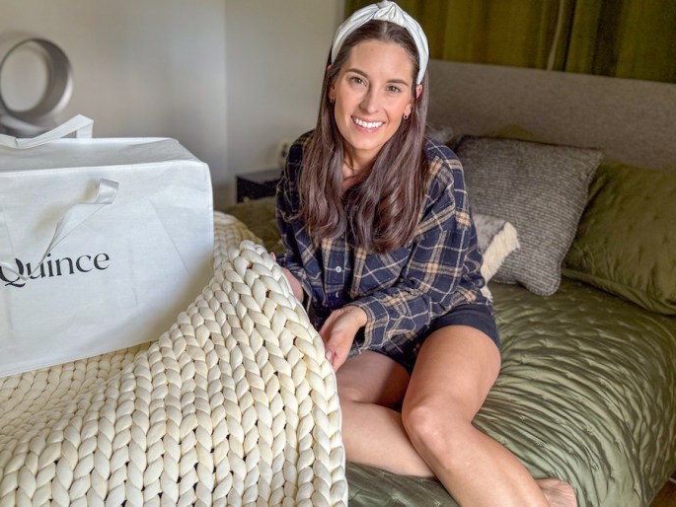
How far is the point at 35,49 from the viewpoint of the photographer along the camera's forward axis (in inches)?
116

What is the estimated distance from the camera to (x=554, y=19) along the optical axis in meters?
2.27

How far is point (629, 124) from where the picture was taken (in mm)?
2074

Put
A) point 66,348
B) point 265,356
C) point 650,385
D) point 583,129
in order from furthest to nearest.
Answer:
point 583,129, point 650,385, point 66,348, point 265,356

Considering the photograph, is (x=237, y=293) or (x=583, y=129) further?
(x=583, y=129)

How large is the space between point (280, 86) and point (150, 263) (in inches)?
89.4

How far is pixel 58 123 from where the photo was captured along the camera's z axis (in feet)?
10.0

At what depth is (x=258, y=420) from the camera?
93 centimetres

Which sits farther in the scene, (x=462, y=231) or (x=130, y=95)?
(x=130, y=95)

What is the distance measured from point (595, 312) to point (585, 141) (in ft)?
2.33

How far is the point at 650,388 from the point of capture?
1513 mm

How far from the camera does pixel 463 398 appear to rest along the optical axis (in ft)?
3.84

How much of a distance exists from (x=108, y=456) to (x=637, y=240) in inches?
55.6

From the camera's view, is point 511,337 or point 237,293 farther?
point 511,337

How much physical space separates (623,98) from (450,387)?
1347 mm

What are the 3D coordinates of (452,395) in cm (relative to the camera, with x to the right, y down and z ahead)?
(20, 24, 115)

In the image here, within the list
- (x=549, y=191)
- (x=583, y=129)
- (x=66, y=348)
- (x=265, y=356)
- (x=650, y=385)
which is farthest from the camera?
(x=583, y=129)

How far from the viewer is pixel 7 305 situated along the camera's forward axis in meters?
1.12

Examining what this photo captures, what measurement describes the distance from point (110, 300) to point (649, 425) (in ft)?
3.81

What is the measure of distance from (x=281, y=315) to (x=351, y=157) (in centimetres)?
47

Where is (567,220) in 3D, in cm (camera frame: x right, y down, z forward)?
(61, -9, 179)

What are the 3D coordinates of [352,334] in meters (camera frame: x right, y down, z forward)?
(0.03, 0.15, 1.22)

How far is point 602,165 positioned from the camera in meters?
1.92
